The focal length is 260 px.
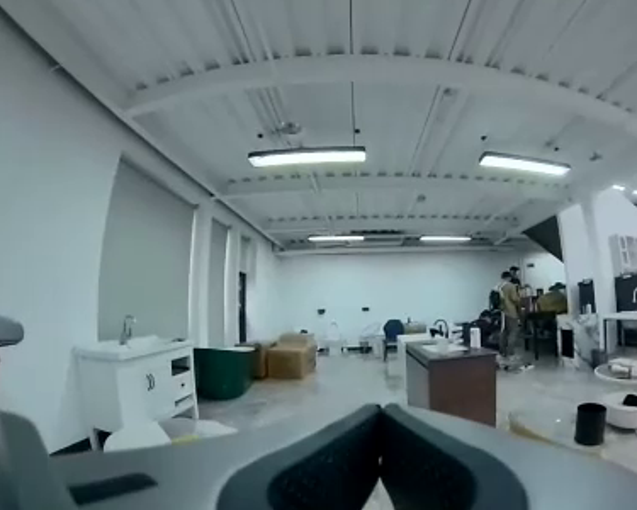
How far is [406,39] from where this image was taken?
1451 millimetres

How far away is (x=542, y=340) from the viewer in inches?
132.55

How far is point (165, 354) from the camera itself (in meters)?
2.050

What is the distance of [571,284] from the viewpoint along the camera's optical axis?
113.95 inches

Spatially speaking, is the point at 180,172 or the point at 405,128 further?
the point at 180,172

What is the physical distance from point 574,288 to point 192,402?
18.308 feet

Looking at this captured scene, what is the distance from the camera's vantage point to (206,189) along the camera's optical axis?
3.703 metres

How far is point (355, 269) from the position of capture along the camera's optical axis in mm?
4761

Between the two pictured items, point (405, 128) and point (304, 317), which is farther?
point (304, 317)

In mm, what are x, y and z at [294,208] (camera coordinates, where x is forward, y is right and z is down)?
(4506, -419, -804)

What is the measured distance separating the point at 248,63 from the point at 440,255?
13.553 ft

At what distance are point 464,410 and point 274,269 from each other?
14.234 ft

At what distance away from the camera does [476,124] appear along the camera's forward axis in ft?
7.018

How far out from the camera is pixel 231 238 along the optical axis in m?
4.647

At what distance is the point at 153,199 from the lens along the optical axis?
288.2 cm

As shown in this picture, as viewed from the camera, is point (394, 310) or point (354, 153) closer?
point (354, 153)

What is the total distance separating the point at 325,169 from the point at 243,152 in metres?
1.032

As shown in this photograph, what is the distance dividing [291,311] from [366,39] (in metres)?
4.360

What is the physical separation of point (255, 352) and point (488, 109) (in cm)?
428.9

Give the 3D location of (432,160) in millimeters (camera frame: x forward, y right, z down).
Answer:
(2903, 1368, -1216)

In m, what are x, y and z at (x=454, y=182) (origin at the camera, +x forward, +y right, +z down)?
(3.251, 1.884, -1.079)
